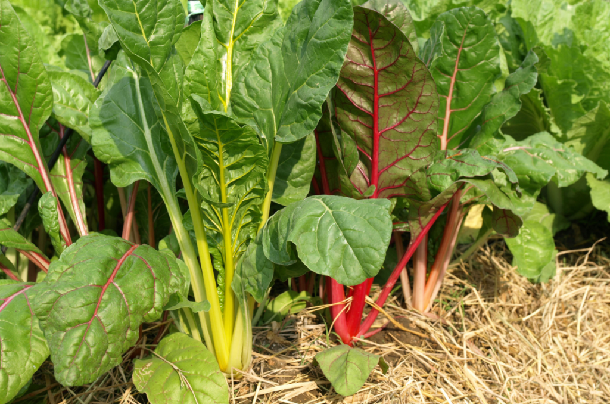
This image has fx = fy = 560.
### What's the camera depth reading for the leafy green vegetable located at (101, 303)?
Approximately 61.4cm.

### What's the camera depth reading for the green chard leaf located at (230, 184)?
Approximately 73.0cm.

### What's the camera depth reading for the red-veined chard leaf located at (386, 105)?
Approximately 77.4cm.

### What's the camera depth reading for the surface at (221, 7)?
Approximately 74.8cm.

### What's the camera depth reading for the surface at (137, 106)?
Approximately 78.8cm.

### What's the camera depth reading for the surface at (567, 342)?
Approximately 94.6cm.

